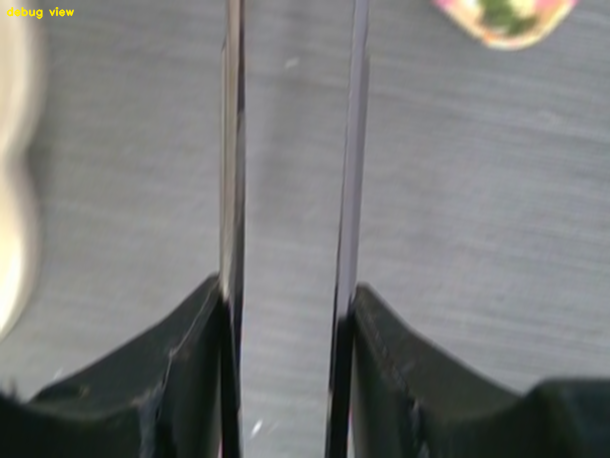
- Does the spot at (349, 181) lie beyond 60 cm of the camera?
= No.
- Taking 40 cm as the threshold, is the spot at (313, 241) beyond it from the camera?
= No.
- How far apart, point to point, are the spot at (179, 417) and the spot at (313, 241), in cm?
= 20.3
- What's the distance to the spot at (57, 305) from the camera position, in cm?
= 28.9
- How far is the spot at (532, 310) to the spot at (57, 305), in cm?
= 25.1
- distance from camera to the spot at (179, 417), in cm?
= 8.6
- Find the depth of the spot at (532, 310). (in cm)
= 29.6
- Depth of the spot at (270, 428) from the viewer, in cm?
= 30.5
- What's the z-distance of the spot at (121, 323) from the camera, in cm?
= 29.2
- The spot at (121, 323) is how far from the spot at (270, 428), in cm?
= 9.9
